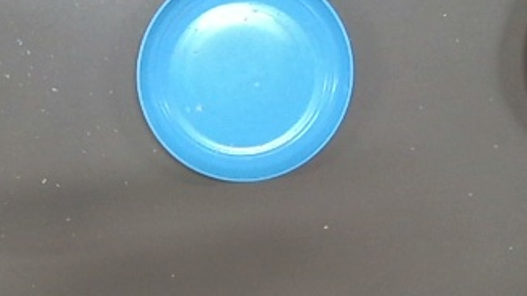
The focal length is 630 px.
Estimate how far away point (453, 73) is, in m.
0.601
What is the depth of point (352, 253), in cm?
63.1
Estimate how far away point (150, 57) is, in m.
0.578
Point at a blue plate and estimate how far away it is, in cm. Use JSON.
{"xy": [245, 73], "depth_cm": 59.0}
